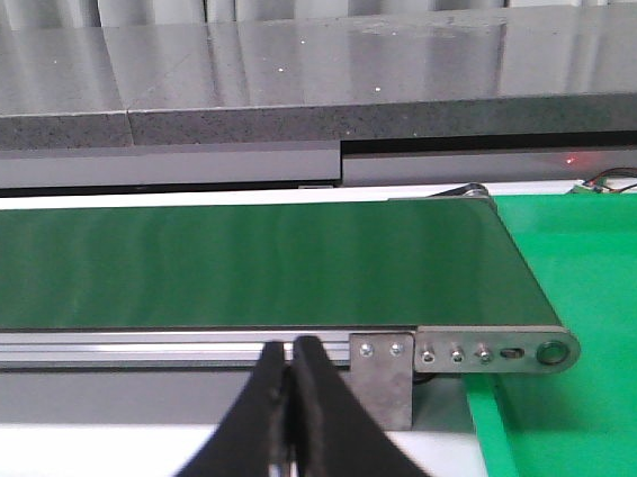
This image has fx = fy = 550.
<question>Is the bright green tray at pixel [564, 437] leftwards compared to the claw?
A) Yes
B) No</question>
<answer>B</answer>
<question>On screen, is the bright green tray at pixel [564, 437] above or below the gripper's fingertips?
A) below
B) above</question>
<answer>A</answer>
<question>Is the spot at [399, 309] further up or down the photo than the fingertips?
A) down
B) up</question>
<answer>B</answer>
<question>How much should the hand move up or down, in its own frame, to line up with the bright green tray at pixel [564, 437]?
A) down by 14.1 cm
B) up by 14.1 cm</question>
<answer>A</answer>
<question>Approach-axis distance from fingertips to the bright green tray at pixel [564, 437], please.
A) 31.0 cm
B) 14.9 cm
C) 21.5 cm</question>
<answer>B</answer>
